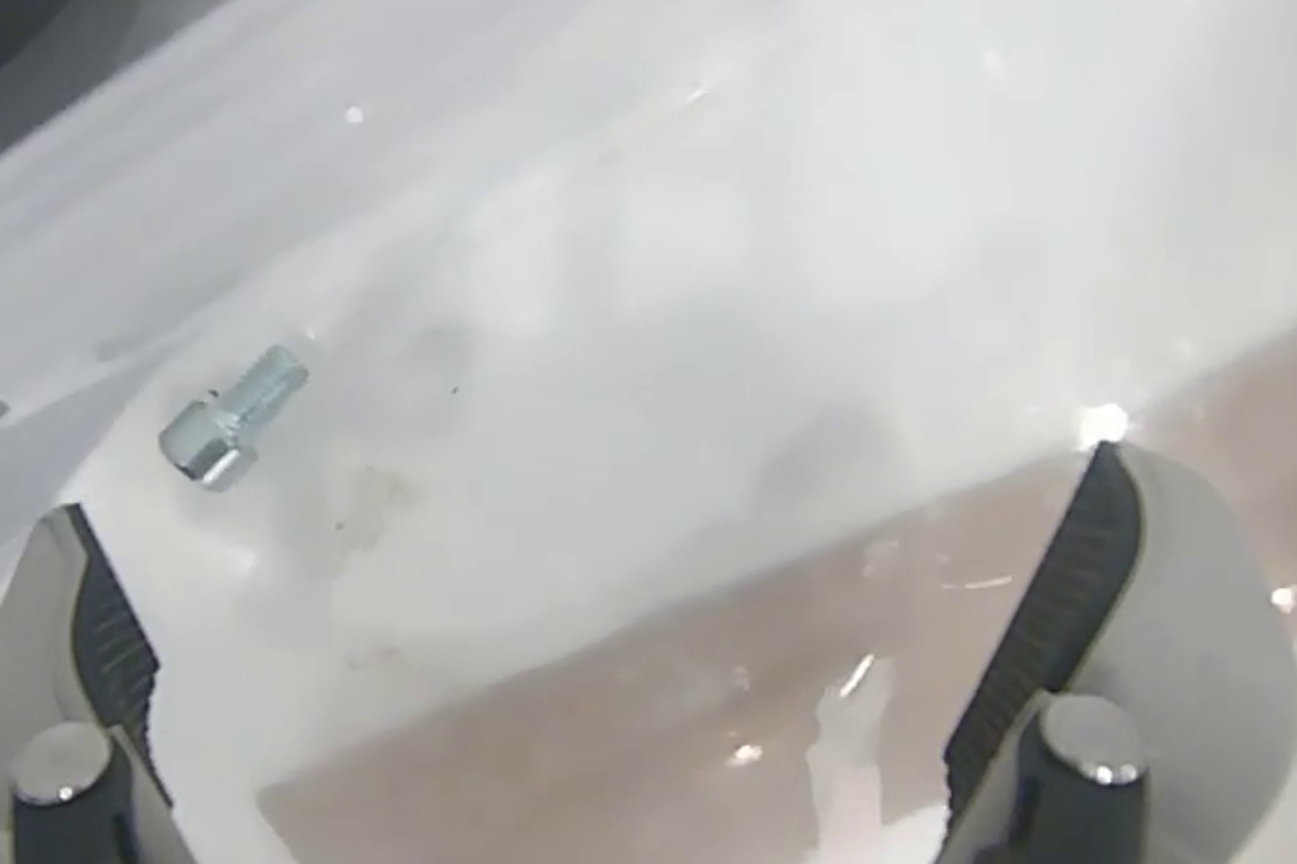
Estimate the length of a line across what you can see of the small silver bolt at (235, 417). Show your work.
Physical size ≈ 2.5 cm
Endpoints: (181, 472), (296, 357)
Size in the image = √((296 - 181)² + (472 - 357)²) = 163 px
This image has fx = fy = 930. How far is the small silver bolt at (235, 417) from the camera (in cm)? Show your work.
Depth = focal length × physical size / size in the image = 930 × 2.5 / 163 = 14.3 cm
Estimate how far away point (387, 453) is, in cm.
14.4
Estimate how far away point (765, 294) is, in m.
0.14
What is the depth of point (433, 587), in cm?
15.2
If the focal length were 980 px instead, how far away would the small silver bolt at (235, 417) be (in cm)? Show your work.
Depth = focal length × physical size / size in the image = 980 × 2.5 / 163 = 15.0 cm
